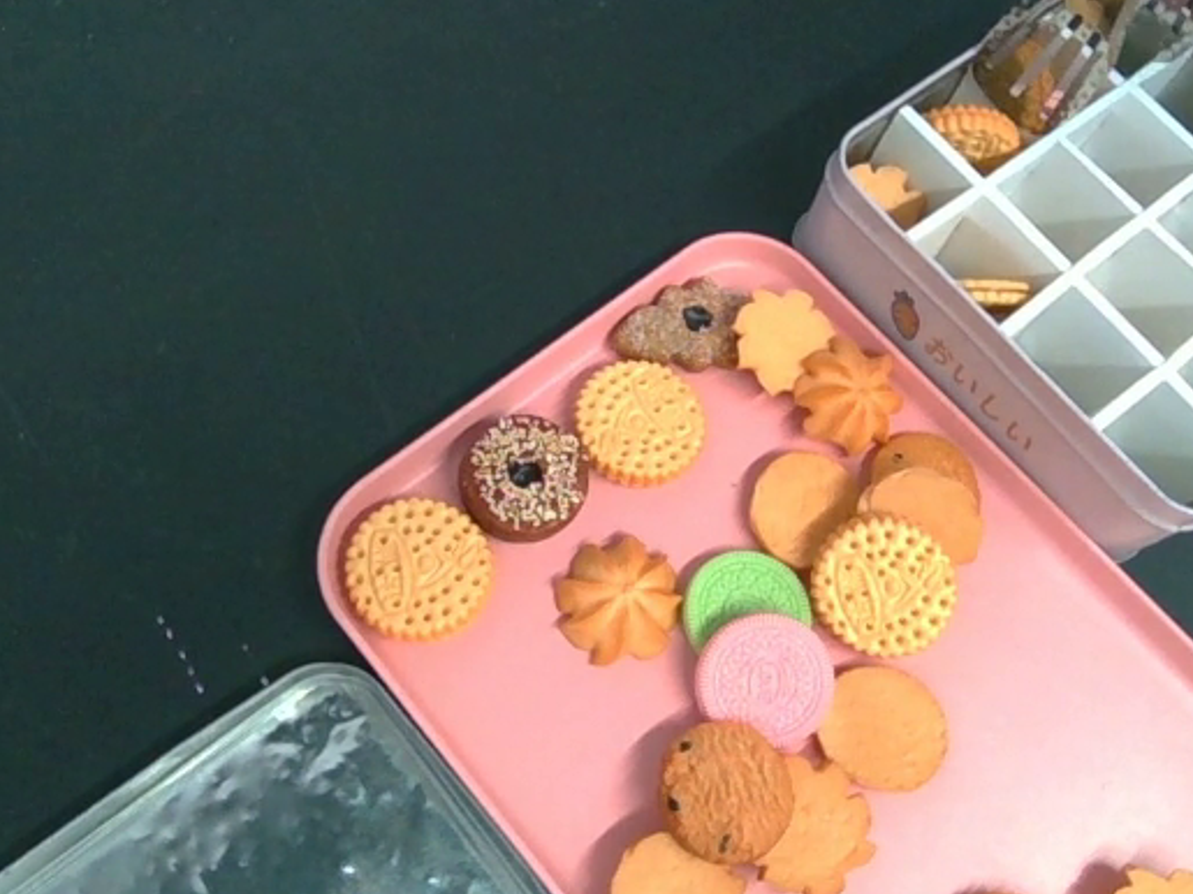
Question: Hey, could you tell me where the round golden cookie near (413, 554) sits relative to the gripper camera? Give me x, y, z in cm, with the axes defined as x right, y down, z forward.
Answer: (-6.0, 3.7, 33.0)

